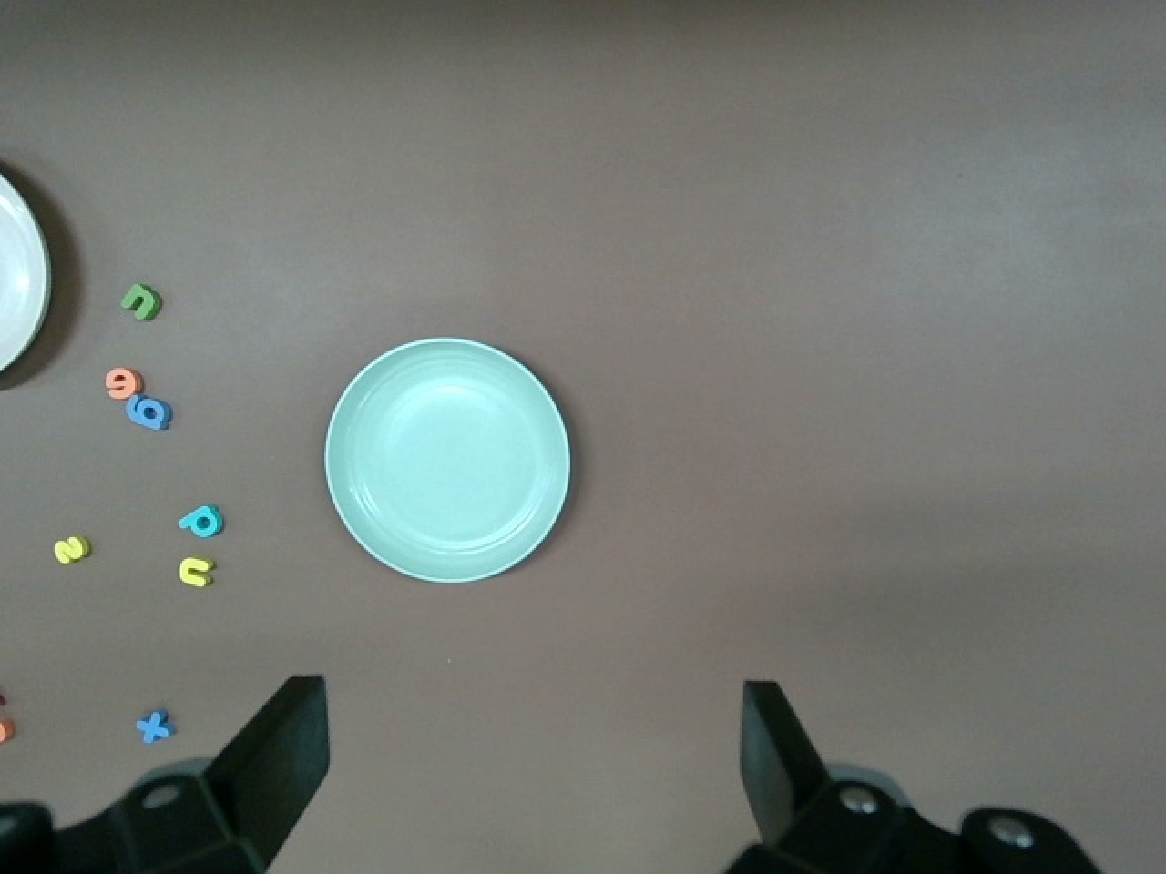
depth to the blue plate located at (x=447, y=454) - 0.586 meters
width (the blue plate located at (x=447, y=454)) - 0.198 meters
